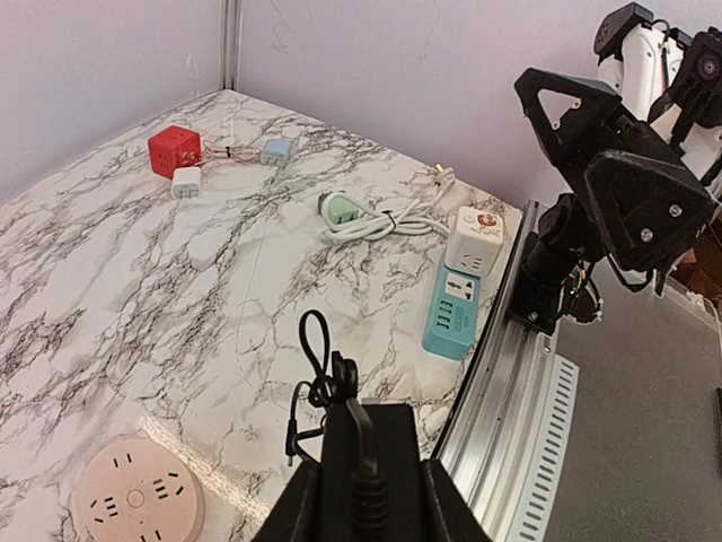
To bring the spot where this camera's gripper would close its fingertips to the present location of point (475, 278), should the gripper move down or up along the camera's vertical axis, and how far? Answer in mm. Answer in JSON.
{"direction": "up", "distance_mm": 54}

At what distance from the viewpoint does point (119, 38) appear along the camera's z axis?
485 mm

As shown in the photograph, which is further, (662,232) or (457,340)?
(457,340)

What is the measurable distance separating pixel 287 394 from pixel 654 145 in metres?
0.346

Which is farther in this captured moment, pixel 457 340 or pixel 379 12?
pixel 379 12

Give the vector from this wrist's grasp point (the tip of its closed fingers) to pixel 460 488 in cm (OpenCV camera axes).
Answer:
(8.3, 13.6, 21.0)

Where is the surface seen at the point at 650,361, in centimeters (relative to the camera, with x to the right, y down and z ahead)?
(41.6, 12.2, 44.7)

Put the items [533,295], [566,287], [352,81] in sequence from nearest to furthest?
[533,295] → [566,287] → [352,81]

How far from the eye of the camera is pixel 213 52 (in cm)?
70.5

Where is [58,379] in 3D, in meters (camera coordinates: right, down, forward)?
(-0.308, 0.100, 0.284)

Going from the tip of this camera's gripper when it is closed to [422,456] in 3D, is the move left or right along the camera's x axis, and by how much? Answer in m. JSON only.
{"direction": "right", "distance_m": 0.048}

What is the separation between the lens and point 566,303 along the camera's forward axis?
0.485 meters

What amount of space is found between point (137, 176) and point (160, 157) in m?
0.059

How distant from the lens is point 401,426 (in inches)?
3.83

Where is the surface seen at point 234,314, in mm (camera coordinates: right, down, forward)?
(-141, 37, 384)

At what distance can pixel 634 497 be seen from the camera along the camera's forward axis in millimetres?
306

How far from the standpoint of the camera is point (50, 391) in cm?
27.4

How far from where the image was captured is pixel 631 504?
301mm

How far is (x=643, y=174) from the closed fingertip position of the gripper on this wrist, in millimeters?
161

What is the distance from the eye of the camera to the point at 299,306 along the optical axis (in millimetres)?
407

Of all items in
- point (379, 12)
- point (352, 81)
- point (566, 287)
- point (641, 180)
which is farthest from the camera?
point (352, 81)

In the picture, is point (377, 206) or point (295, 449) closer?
point (295, 449)

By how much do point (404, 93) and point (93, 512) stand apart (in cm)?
74.1

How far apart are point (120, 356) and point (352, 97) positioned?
0.619 m

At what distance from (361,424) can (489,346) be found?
1.163ft

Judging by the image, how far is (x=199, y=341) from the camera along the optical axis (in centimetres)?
35.3

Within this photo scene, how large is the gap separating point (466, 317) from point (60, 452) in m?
0.430
